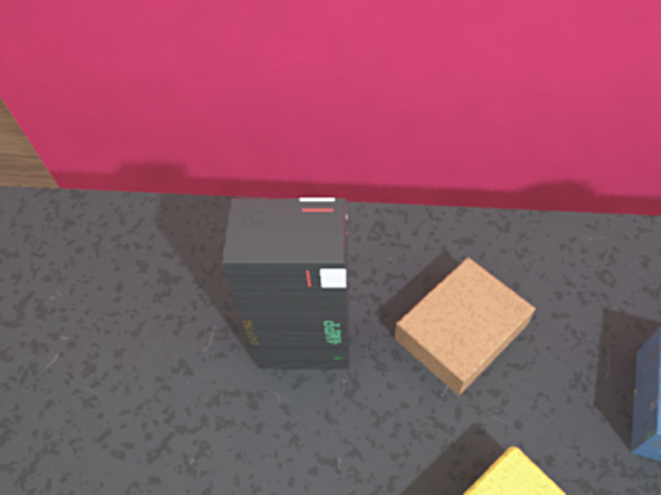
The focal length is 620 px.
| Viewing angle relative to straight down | 34° |
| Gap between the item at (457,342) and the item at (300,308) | 1.1 inches |
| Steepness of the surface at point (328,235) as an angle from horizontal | 0° |
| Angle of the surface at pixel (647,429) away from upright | 0° |
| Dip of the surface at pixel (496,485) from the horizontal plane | 0° |
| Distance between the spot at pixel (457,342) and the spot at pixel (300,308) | 4.2 inches |
